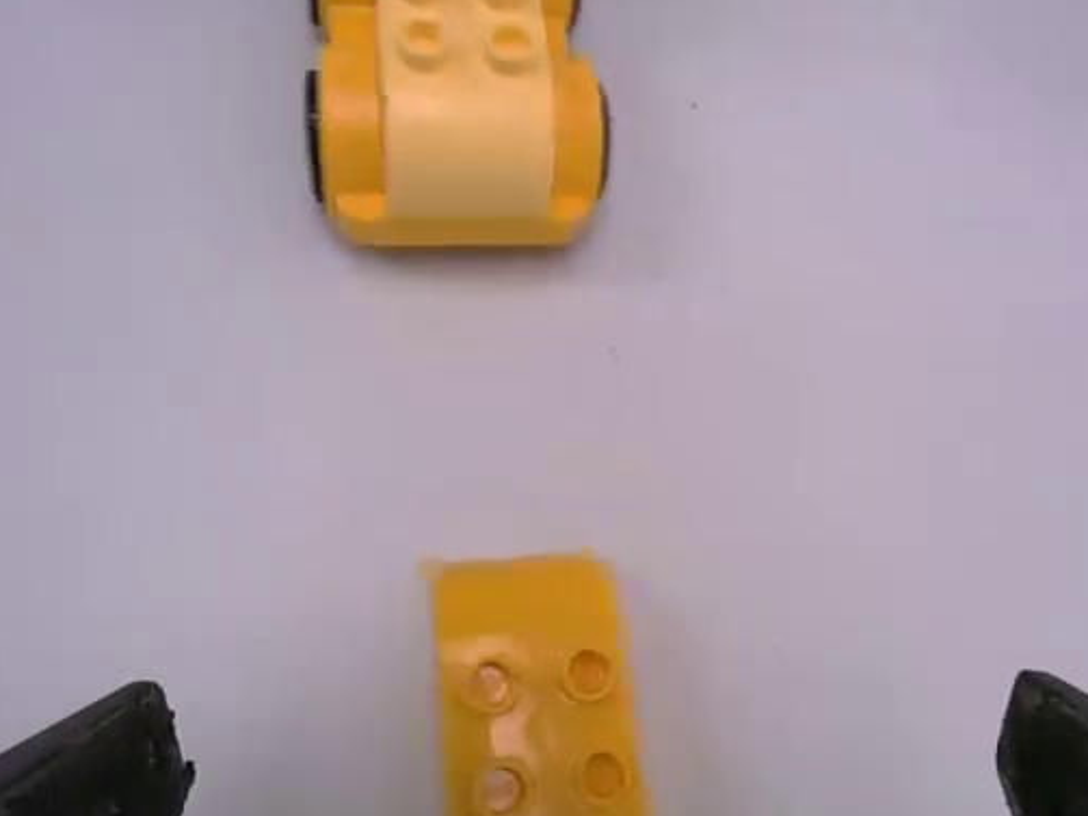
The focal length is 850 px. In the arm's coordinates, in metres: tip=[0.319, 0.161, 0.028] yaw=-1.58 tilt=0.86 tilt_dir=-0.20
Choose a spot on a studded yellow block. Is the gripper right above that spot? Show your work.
Studded yellow block: at (544, 745)
Where the gripper would land: (534, 737)
Gap right in the image ≈ 0.001 m
Gap up in the image ≈ -0.002 m
Image right, in the arm's axes = (cos(yaw), sin(yaw)) = (cos(-1.58), sin(-1.58)) = (-0.009, -1.000)
Image up, in the arm's axes = (-sin(yaw), cos(yaw)) = (1.000, -0.009)
Move = gap right × image right + gap up × image up = 0.001 × (-0.009, -1.000) + (-0.002) × (1.000, -0.009) = (-0.002, -0.001) m
New position = tip + move = (0.319, 0.161) + (-0.002, -0.001) = (0.317, 0.160) m
Length of the move = √((-0.002)² + (-0.001)²) = 0.002 m
Lined up (within 0.02 m)? 0.002 < 0.02, so yes
